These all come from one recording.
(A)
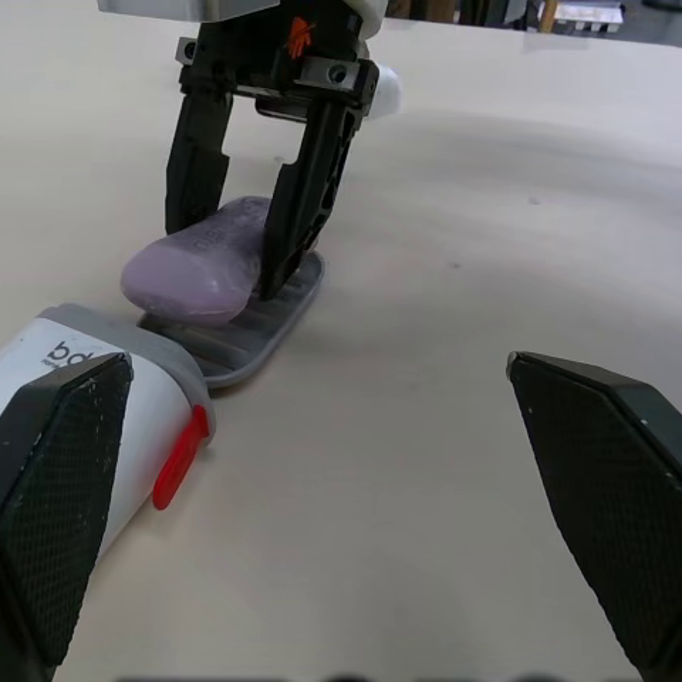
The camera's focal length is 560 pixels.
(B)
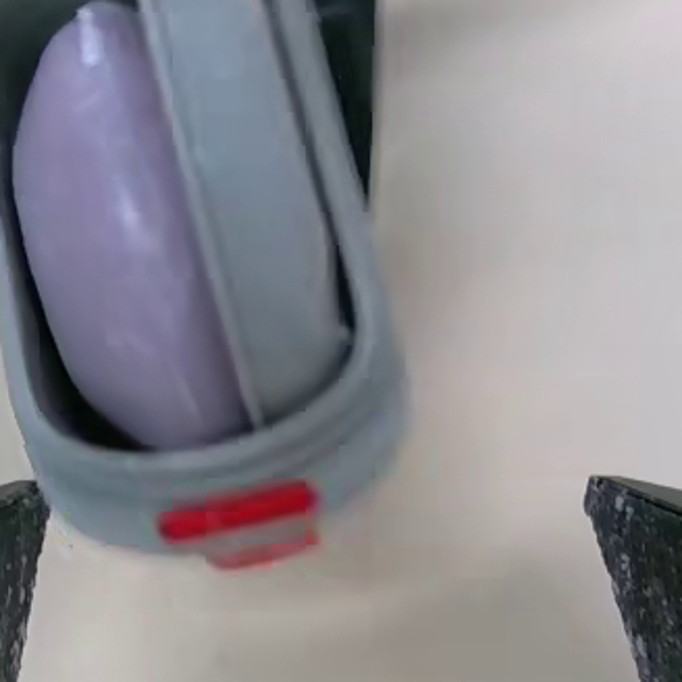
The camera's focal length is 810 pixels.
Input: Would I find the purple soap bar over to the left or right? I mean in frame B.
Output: left
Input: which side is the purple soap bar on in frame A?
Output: left
